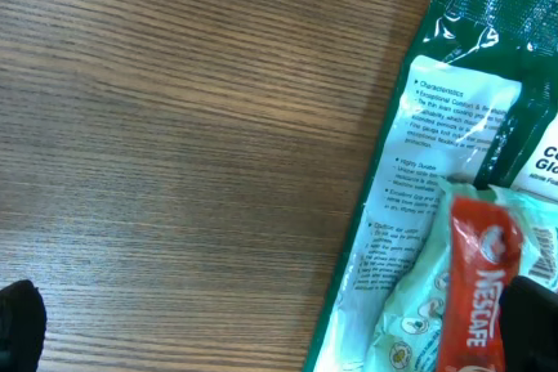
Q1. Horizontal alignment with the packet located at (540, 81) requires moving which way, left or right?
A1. right

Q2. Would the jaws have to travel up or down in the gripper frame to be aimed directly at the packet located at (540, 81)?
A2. up

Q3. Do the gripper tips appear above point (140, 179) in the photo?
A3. no

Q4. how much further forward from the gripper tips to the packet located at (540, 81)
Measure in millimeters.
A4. 111

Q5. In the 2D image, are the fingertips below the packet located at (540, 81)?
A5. yes

